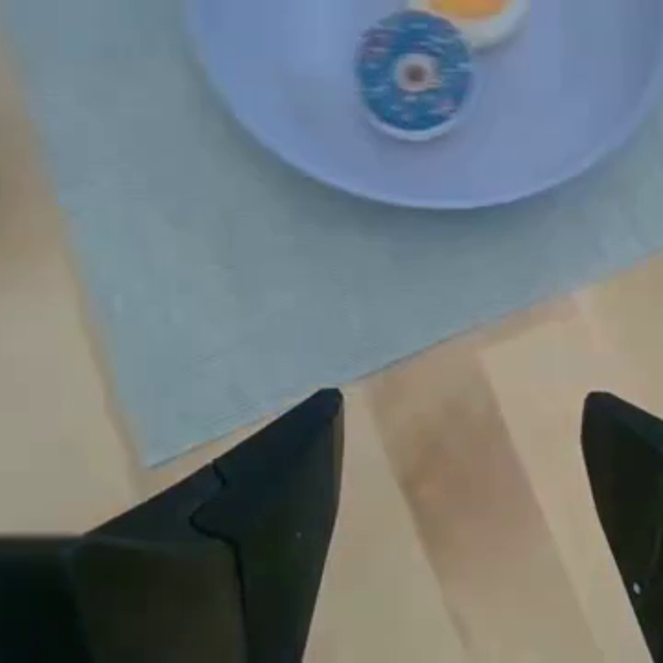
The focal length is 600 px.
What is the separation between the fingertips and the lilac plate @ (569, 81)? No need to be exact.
21 centimeters.
